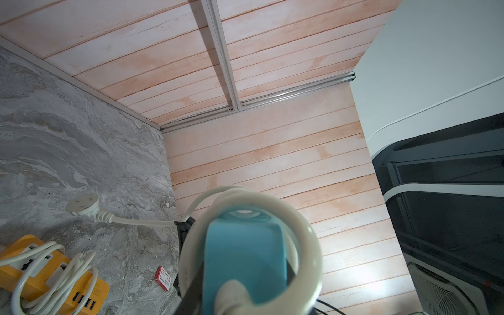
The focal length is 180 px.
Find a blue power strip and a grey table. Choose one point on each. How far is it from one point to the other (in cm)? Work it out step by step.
Blue power strip: pixel (245, 262), depth: about 7.2 cm
Grey table: pixel (55, 137), depth: about 35.3 cm
Gap across the image: about 39.4 cm
Depth gap = 35.3 - 7.2 = 28.1 cm
Distance = sqrt(gap across the image^2 + depth gap^2) = sqrt(39.4^2 + 28.1^2) = 48.4 cm
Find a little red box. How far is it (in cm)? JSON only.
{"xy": [163, 278], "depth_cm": 55.2}
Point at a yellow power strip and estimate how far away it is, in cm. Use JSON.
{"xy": [98, 287], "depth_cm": 30.9}
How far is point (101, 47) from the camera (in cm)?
40.2
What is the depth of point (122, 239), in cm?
45.3
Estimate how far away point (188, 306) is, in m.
0.07
